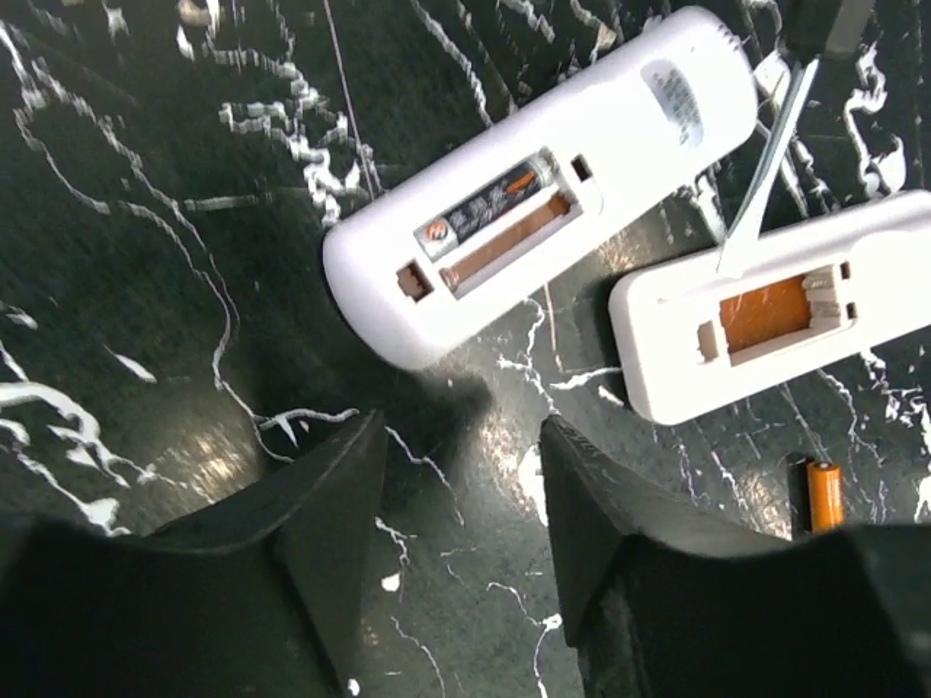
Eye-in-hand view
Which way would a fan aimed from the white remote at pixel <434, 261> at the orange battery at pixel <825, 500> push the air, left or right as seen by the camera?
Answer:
right
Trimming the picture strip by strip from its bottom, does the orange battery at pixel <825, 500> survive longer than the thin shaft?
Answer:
no
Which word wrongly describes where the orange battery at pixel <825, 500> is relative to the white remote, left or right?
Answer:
left
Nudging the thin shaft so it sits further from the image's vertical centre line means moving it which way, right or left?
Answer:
right
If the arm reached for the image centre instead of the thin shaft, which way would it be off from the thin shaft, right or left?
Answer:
left
